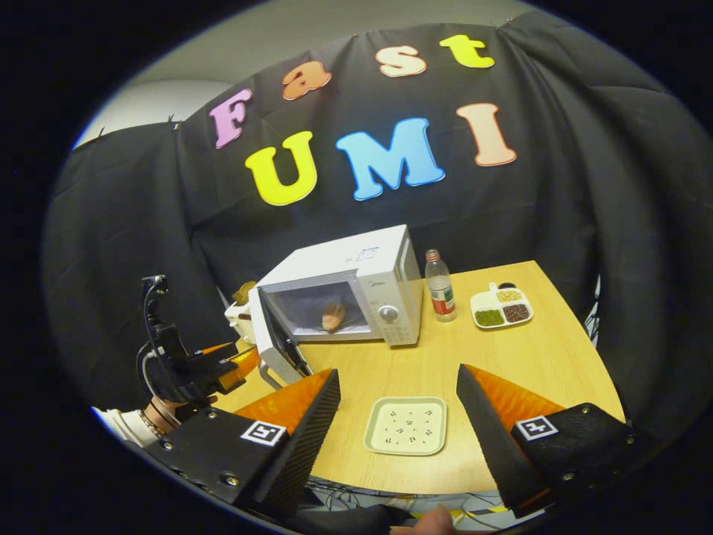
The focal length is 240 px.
hey which is further back, the point at (448,364) or the point at (259,260)
Answer:
point at (259,260)
hey which is further back, the point at (561,266) or the point at (525,348)
Answer:
point at (561,266)
hey which is further back, the desk seen at (549,357) or the point at (197,308)
Answer:
point at (197,308)
hey which is further back, the empty pale square tray seen at (408,426) or the point at (324,169)
Answer:
point at (324,169)
